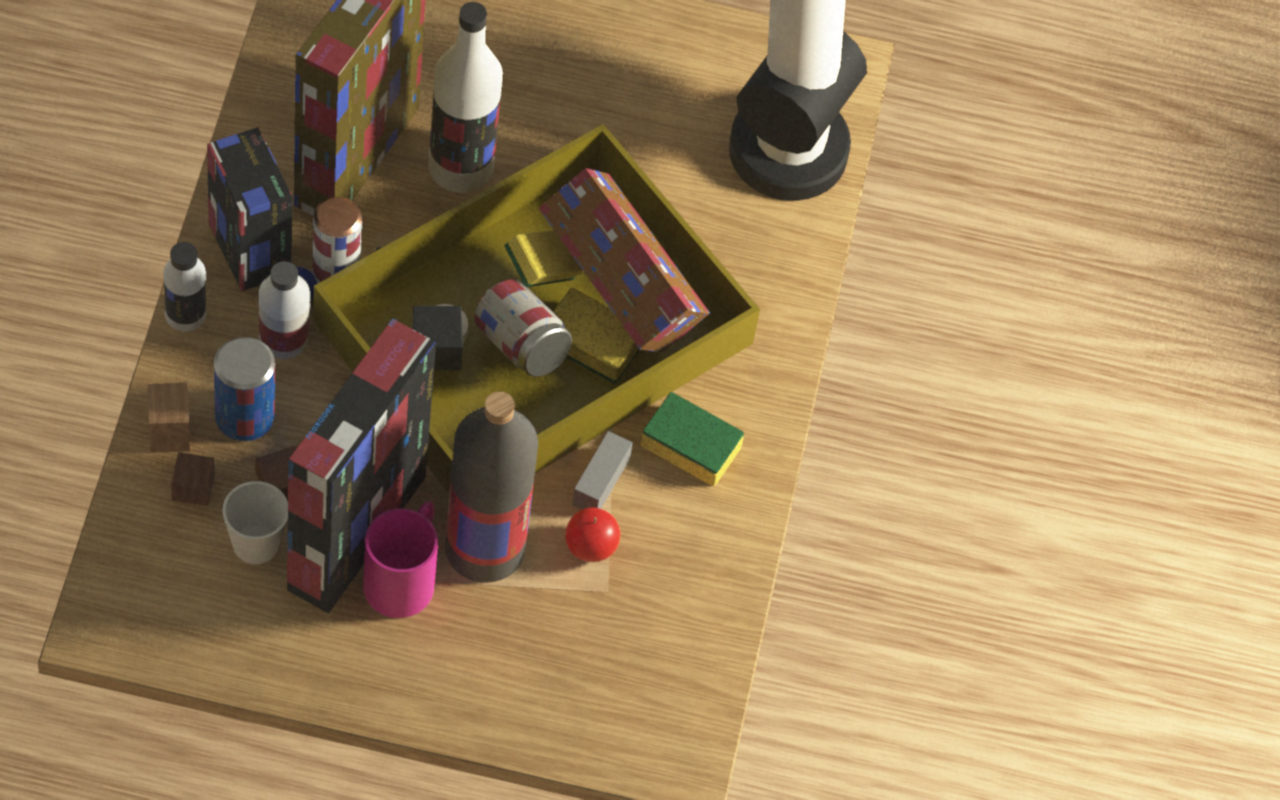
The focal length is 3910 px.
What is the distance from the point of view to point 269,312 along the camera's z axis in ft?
14.174

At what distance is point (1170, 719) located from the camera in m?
5.311

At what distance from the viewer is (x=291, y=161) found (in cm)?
453.2

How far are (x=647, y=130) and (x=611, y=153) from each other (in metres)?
0.102

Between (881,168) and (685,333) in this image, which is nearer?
(685,333)

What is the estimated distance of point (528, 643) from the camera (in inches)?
167.00

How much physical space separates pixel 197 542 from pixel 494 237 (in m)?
0.518

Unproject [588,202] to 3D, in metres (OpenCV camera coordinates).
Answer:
(-0.057, -0.220, 4.365)

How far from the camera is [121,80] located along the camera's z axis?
18.691ft

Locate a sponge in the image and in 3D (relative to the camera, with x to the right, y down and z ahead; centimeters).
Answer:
(542, 258), at (-10.9, -15.9, 439.2)

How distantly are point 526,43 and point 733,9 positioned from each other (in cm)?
25.6

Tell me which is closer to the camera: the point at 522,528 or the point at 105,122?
the point at 522,528

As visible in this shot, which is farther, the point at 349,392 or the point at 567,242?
the point at 567,242

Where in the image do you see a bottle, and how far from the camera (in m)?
[184, 288], 4.328 m

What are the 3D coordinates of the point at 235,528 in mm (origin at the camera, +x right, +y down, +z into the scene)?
(-440, 140, 4262)

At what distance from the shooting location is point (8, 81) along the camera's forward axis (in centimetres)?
568.0

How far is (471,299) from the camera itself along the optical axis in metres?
4.453

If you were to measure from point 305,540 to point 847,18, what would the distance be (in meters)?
1.994

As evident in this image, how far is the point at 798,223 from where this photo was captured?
4548 mm
